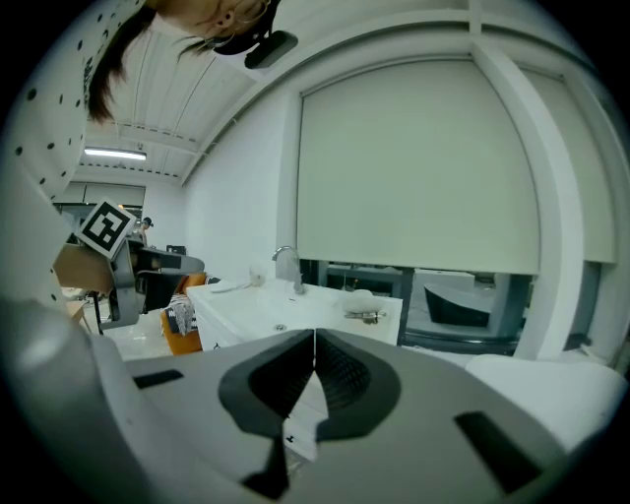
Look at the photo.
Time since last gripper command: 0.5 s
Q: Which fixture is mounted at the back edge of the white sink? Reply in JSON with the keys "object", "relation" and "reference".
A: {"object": "faucet", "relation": "on", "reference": "white sink"}
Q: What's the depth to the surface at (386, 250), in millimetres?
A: Approximately 774 millimetres.
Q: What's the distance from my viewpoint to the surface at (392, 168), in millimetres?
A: Approximately 729 millimetres.
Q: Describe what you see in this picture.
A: A fisheye view over a gripper's closed black jaws shows a white sink with a curved faucet beside a window with a lowered pale blind, with part of a person at the top left and a workspace in the background.
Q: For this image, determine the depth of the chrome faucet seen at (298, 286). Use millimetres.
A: Approximately 745 millimetres.
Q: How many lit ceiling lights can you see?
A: There is one lit ceiling light.
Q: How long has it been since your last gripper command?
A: It has been 0.5 s since my last gripper command.
